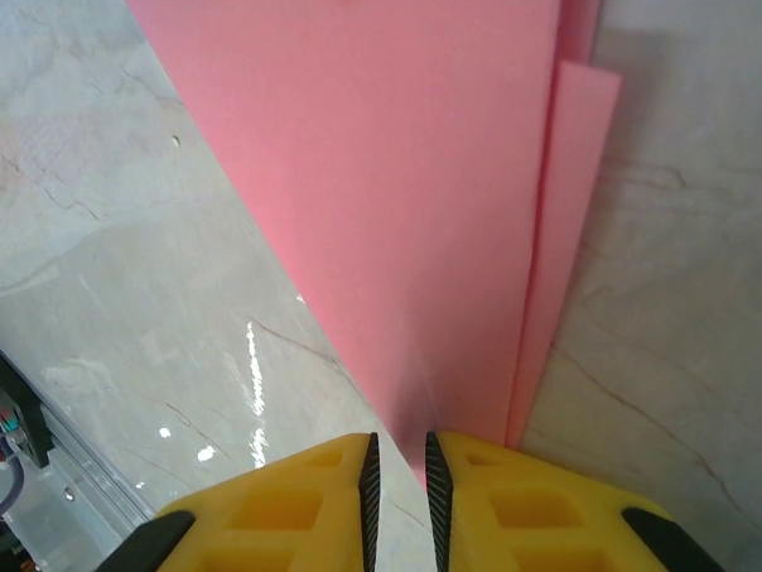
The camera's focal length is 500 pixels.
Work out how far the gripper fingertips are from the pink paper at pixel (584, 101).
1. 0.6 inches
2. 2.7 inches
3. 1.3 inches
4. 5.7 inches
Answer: 2. 2.7 inches
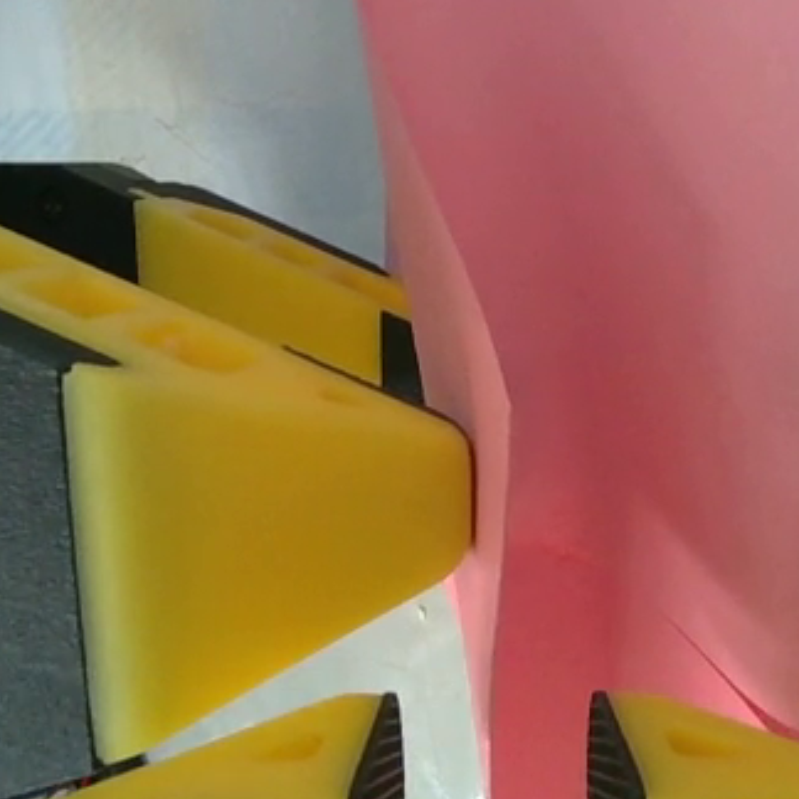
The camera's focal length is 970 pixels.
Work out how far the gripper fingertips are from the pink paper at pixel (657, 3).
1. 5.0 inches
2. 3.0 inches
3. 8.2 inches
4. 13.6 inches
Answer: 2. 3.0 inches
